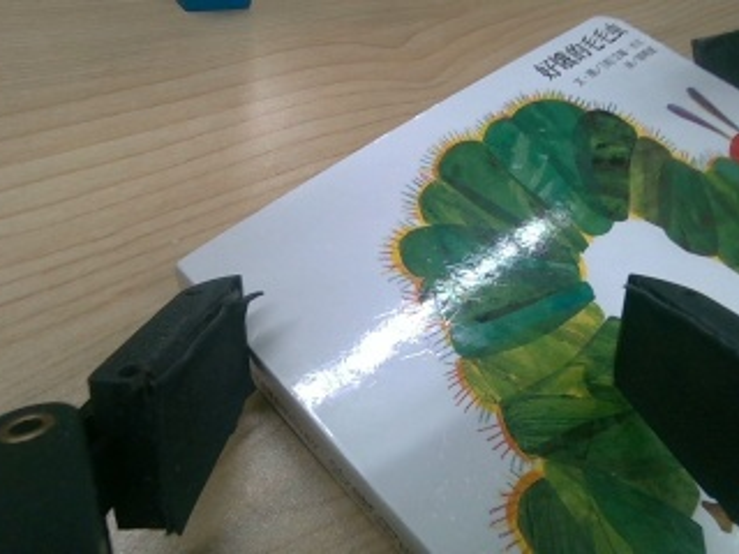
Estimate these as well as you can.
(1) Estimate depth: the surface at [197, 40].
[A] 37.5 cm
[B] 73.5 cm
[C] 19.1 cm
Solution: C
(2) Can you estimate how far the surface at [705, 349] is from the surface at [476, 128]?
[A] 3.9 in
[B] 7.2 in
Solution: A
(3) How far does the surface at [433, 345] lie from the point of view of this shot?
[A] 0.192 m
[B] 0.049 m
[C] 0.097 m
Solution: C
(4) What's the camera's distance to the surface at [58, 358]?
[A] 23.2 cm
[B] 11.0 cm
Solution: B
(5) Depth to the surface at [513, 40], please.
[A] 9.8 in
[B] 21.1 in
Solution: A
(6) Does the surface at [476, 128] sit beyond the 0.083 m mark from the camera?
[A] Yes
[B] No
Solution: A
